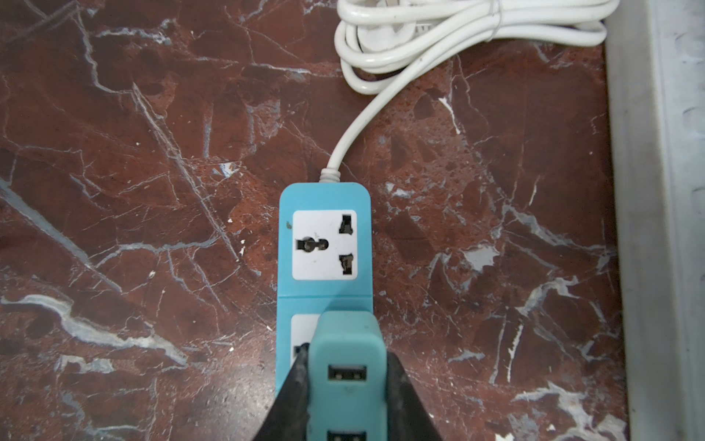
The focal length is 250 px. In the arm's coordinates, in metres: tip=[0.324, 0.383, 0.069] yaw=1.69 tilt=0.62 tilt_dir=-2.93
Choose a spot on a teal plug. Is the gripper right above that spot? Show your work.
Teal plug: at (346, 351)
Spot straight below the gripper: (340, 364)
Gap right in the image ≈ 0.003 m
Gap up in the image ≈ 0.009 m
Image right, in the arm's axes = (cos(yaw), sin(yaw)) = (cos(1.69), sin(1.69)) = (-0.119, 0.993)
Image up, in the arm's axes = (-sin(yaw), cos(yaw)) = (-0.993, -0.119)
Move = gap right × image right + gap up × image up = 0.003 × (-0.119, 0.993) + 0.009 × (-0.993, -0.119) = (-0.009, 0.002) m
Target = tip + move = (0.324, 0.383) + (-0.009, 0.002) = (0.315, 0.385) m
Distance to move = √((-0.009)² + 0.002²) = 0.009 m
Lined up (within 0.02 m)? 0.009 < 0.02, so yes
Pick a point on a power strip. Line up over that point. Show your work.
Power strip: at (324, 276)
Spot straight below the gripper: (340, 364)
Gap right in the image ≈ -0.010 m
Gap up in the image ≈ 0.029 m
Image right, in the arm's axes = (cos(yaw), sin(yaw)) = (cos(1.69), sin(1.69)) = (-0.119, 0.993)
Image up, in the arm's axes = (-sin(yaw), cos(yaw)) = (-0.993, -0.119)
Move = gap right × image right + gap up × image up = -0.010 × (-0.119, 0.993) + 0.029 × (-0.993, -0.119) = (-0.028, -0.013) m
Target = tip + move = (0.324, 0.383) + (-0.028, -0.013) = (0.296, 0.370) m
Distance to move = √((-0.028)² + (-0.013)²) = 0.031 m
Lined up before the move (within 0.02 m)? 0.031 ≥ 0.02, so no
